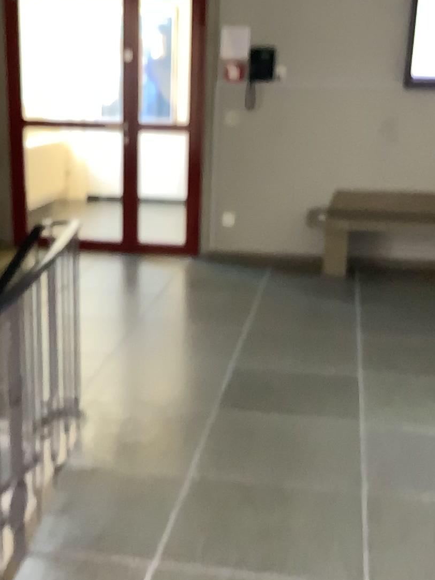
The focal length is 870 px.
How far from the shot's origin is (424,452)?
12.3ft

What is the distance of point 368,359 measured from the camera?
15.7 feet

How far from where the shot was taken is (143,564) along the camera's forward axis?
2813 mm

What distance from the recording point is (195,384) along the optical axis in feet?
14.5

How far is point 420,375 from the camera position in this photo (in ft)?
15.1

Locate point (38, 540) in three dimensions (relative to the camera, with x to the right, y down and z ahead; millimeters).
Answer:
(-617, 866, 2930)

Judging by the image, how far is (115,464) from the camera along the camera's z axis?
11.7 ft

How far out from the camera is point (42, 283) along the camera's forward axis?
358 centimetres

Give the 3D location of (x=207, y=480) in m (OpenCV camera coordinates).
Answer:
(-0.04, 0.76, 3.43)

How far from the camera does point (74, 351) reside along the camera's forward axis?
379 cm

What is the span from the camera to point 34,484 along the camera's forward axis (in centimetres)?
349

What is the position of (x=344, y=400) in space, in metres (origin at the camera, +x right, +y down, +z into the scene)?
(0.62, 0.54, 4.28)
